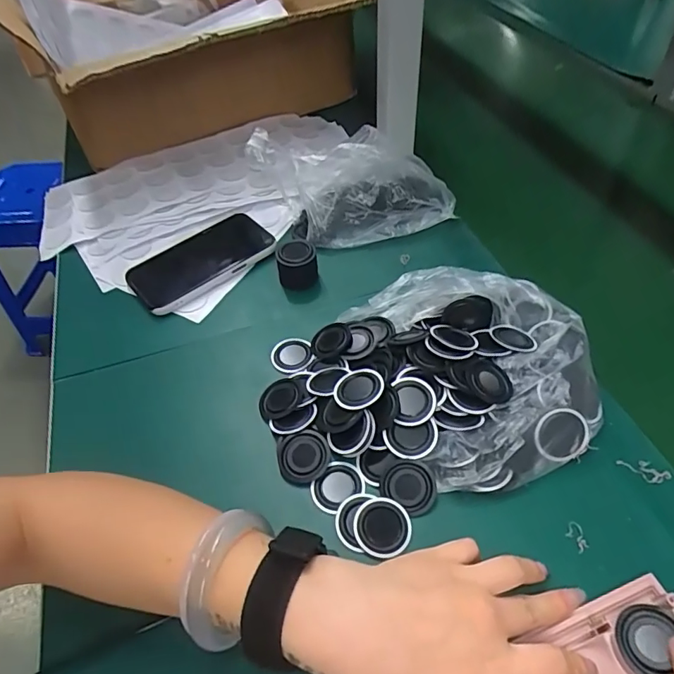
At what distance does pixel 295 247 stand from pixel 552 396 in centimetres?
27.7

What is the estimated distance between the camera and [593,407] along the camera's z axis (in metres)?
0.367

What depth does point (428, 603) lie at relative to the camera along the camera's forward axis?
0.234m

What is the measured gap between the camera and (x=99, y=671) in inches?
11.56

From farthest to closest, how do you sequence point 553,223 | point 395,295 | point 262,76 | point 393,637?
point 553,223 → point 262,76 → point 395,295 → point 393,637

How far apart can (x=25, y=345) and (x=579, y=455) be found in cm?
157.9

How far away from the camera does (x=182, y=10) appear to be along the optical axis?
78.4cm

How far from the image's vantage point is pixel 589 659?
27.5 centimetres

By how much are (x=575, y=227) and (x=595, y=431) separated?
0.438m

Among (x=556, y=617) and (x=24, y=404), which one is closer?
(x=556, y=617)

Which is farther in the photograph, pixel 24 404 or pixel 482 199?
pixel 24 404

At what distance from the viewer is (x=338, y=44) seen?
0.693 m

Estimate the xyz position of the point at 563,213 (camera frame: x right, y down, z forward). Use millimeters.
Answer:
(323, -175, 695)

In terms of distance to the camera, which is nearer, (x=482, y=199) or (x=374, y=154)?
(x=374, y=154)

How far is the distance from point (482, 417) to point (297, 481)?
14.5cm

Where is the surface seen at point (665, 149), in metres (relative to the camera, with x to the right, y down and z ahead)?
(0.488, -0.279, 0.725)

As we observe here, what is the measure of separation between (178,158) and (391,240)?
32.7 centimetres

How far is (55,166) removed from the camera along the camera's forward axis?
126.7 centimetres

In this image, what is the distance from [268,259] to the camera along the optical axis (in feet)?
1.723

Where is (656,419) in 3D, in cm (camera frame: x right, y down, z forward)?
(31.2, 8.0, 47.6)

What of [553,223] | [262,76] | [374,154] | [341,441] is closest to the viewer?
[341,441]

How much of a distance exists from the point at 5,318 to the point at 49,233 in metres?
1.041

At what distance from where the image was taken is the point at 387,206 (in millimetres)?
524
